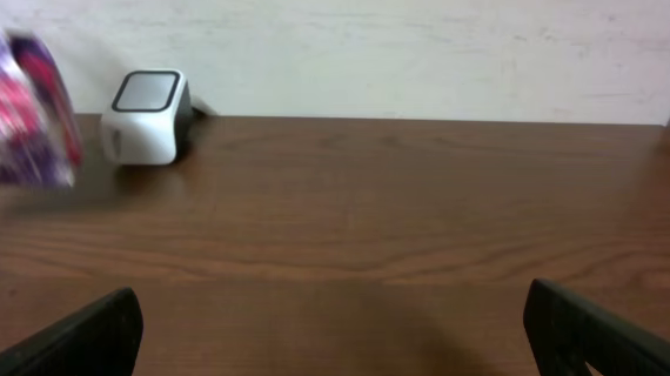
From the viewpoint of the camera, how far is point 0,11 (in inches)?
20.12

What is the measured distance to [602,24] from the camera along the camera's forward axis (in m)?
0.530

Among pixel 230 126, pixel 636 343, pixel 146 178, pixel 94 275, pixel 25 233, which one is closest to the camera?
pixel 636 343

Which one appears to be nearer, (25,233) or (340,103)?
(25,233)

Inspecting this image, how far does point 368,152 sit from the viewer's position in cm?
50.8

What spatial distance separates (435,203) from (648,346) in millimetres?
353

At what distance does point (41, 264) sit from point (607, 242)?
20.31 inches

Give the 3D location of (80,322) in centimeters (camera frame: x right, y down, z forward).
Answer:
(-5.0, 2.6, 7.3)

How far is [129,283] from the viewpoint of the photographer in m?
0.308

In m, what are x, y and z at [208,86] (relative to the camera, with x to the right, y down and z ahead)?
(-0.192, -0.155, 0.571)

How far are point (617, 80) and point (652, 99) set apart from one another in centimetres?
7.1

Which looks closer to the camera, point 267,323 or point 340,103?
point 267,323

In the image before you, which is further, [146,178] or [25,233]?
[146,178]

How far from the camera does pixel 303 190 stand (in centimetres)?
42.8

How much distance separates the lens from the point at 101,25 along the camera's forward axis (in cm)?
52.2

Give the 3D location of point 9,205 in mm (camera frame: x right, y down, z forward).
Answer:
(-345, 18, 393)

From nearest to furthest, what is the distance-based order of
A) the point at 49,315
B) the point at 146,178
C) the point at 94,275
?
the point at 49,315
the point at 94,275
the point at 146,178

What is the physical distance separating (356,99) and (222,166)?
23.4 centimetres

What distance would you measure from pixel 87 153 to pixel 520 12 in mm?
613

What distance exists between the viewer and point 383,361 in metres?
0.258

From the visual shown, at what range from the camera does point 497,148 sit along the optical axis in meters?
0.526

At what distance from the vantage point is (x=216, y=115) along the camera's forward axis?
23.60 inches

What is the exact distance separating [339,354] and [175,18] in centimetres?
48.9
